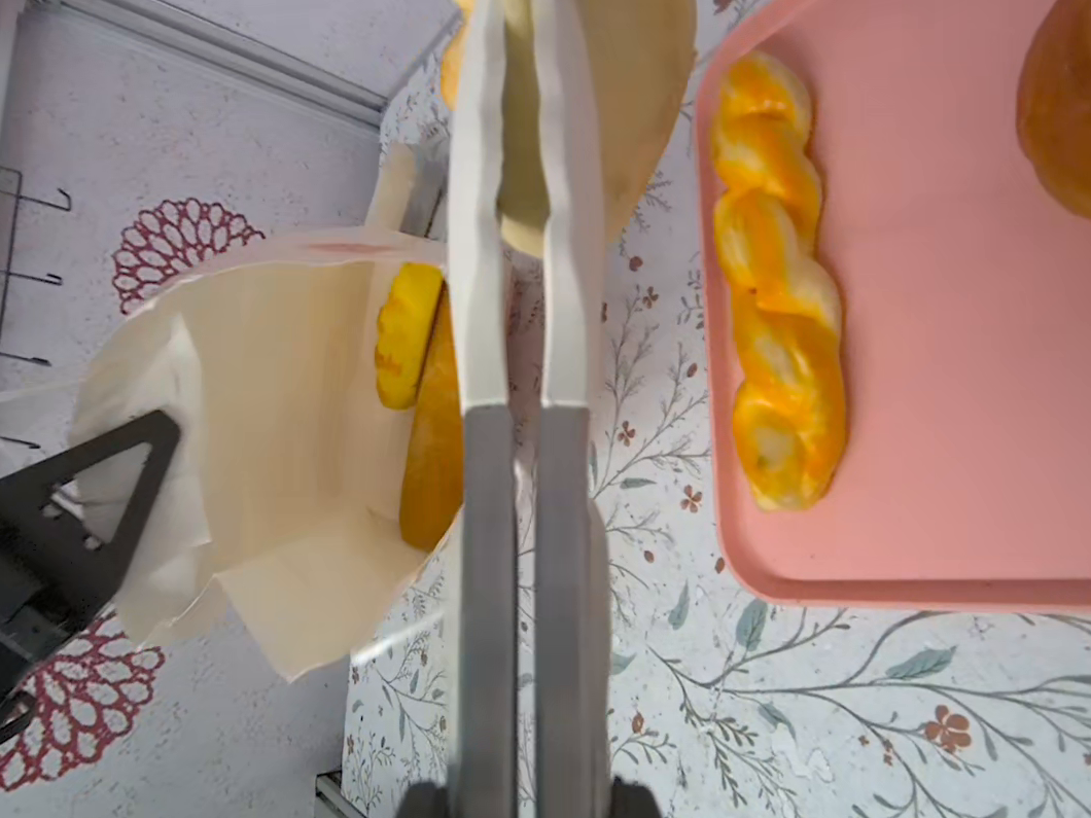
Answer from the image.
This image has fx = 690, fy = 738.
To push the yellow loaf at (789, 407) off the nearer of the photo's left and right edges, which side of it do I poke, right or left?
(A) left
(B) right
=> A
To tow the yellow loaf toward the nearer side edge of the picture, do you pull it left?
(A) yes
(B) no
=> B
